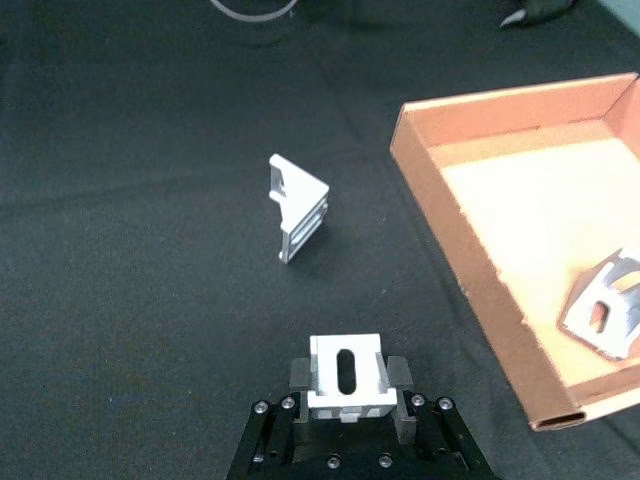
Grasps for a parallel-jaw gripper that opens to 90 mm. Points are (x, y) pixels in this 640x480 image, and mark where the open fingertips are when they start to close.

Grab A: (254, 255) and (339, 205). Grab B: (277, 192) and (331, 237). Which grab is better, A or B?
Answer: A

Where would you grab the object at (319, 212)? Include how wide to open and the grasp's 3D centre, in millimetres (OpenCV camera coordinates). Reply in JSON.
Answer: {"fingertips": [[265, 220], [341, 212]], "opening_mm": 47, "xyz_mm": [-9, -15, 241]}

